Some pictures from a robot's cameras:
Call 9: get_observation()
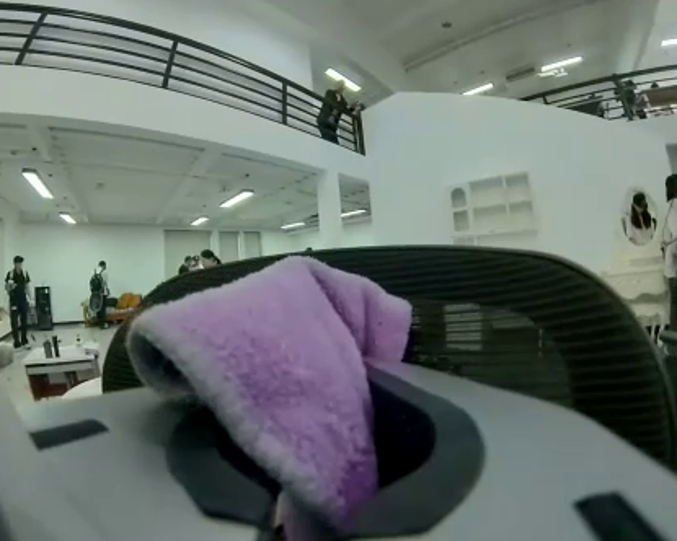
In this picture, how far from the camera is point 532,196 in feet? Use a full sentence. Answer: From the lens, point 532,196 is about 6.6 ft away.
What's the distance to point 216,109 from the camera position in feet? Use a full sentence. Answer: Point 216,109 lies at roughly 6.2 ft from the camera.
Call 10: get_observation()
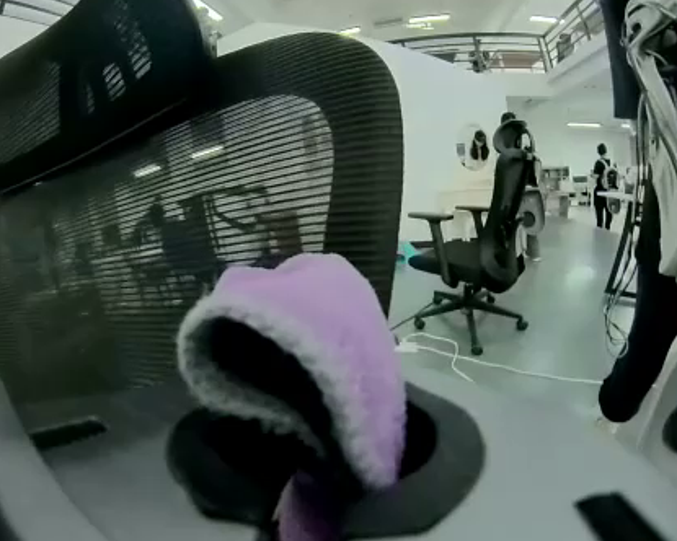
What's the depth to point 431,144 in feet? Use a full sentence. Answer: The distance between the lens and point 431,144 is 8.1 ft.
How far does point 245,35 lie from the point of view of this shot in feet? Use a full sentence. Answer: The scene depth at point 245,35 is 7.8 ft.
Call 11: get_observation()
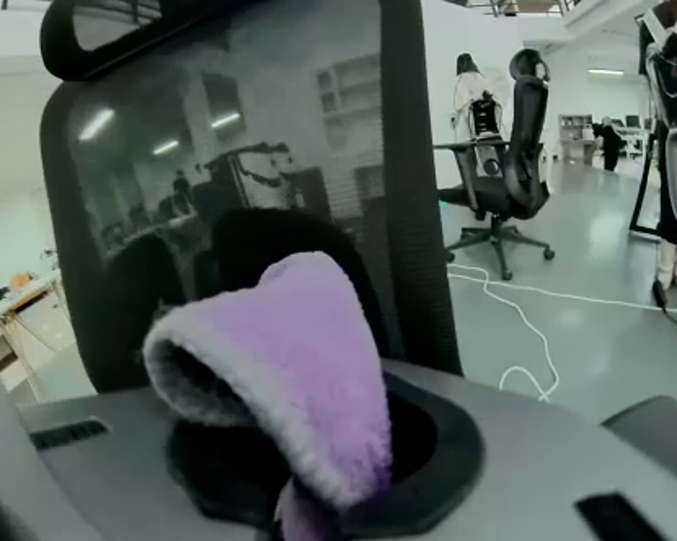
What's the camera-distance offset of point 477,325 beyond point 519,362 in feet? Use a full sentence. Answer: The additional distance from the camera to point 477,325, beyond point 519,362, is 0.7 ft.
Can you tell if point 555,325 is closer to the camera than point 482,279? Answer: yes
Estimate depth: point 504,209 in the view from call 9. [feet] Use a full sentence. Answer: The range from the camera to point 504,209 in the view from call 9 is 7.3 ft.
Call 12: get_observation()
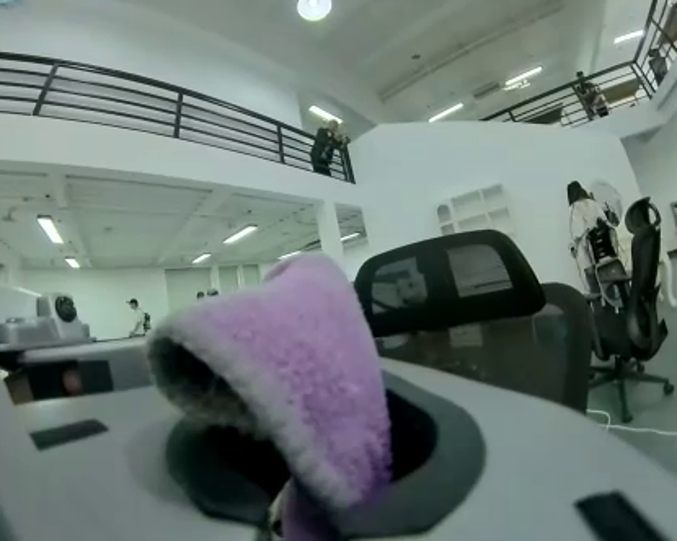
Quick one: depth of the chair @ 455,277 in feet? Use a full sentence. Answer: Measured from the camera, the chair @ 455,277 is 1.3 ft away.
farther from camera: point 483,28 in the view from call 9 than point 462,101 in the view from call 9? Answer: yes
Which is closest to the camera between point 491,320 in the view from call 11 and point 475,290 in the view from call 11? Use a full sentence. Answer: Of point 491,320 in the view from call 11 and point 475,290 in the view from call 11, the lower depth value goes to point 491,320 in the view from call 11.
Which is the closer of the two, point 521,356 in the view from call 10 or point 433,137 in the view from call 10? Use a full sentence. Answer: Of point 521,356 in the view from call 10 and point 433,137 in the view from call 10, the shallower in depth is point 521,356 in the view from call 10.
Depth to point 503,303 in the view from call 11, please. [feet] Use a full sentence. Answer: The z-distance from the camera to point 503,303 in the view from call 11 is 3.2 ft.
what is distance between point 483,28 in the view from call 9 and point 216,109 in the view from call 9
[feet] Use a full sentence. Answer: As the crow flies, point 483,28 in the view from call 9 to point 216,109 in the view from call 9 is 18.5 ft.
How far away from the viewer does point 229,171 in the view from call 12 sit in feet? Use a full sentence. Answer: The camera's distance to point 229,171 in the view from call 12 comes out to 7.7 ft.
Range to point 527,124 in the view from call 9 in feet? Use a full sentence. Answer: In camera coordinates, point 527,124 in the view from call 9 has a depth of 6.4 ft.
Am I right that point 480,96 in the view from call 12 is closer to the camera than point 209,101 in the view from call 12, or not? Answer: no
